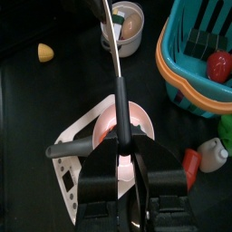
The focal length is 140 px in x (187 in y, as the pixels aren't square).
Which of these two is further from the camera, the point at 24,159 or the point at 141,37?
the point at 141,37

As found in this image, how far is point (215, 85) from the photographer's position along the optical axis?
0.204m

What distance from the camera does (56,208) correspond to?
27.6cm

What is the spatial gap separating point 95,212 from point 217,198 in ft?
0.934

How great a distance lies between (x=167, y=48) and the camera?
0.779ft

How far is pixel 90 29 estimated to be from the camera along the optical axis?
45.4 cm

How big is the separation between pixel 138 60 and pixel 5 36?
44.1cm

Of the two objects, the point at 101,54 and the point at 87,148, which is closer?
the point at 87,148

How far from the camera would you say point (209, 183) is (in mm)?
270

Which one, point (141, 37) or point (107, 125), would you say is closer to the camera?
point (107, 125)

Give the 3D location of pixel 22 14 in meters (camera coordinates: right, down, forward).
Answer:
(-0.337, -0.271, 0.502)

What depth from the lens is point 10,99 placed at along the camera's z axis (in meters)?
0.385

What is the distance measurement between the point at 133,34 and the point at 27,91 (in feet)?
1.008

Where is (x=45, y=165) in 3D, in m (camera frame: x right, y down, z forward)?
(-0.156, 0.082, 0.310)

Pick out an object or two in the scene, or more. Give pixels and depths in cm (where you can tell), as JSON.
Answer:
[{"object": "egg", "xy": [125, 28], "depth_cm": 35.7}, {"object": "thin shaft", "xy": [116, 46]}]

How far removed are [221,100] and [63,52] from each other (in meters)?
0.406

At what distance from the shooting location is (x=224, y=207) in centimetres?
25.4

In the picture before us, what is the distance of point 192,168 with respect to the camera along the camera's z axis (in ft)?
0.870
